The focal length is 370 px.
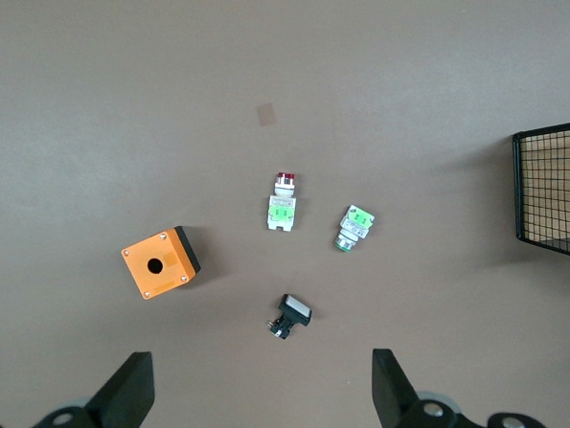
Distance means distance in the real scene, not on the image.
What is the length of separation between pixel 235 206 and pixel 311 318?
0.210 meters

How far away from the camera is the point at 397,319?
0.571 m

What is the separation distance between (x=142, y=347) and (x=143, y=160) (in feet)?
0.973

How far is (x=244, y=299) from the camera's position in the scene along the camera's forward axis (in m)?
0.576

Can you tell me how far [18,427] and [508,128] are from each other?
35.85 inches

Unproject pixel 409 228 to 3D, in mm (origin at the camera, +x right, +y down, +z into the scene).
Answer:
(186, 22, 553)

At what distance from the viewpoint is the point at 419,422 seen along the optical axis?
0.099 meters

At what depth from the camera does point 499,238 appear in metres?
0.550

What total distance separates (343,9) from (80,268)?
21.68 inches

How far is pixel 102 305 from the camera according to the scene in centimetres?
58.6

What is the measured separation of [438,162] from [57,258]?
0.598 m

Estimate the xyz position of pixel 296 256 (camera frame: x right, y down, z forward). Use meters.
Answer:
(0.018, 0.064, 0.565)

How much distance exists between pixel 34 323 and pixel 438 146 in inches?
27.03

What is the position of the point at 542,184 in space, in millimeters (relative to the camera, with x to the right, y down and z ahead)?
(356, -41, 505)

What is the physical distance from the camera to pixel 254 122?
0.542 m

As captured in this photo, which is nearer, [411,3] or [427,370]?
[411,3]

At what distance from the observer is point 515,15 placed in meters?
0.512

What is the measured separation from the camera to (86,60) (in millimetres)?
539

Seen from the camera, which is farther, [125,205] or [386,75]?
[125,205]

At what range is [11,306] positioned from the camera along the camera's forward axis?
591 millimetres

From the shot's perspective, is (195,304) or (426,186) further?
(195,304)
